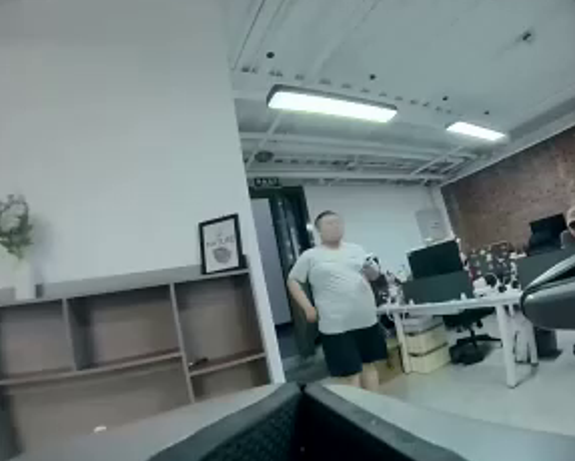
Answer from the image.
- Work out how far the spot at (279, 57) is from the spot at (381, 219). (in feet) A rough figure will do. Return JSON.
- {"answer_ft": 12}
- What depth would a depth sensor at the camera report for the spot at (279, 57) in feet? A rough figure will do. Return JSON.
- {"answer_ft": 8}
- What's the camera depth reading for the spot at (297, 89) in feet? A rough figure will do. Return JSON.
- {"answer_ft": 7}
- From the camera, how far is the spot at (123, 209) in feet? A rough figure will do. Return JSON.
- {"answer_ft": 3}
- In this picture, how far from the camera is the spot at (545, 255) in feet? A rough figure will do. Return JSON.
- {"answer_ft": 6}
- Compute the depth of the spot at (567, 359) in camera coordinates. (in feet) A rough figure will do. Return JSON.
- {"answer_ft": 7}
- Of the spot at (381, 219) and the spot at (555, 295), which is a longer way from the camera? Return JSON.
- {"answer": "spot at (381, 219)"}
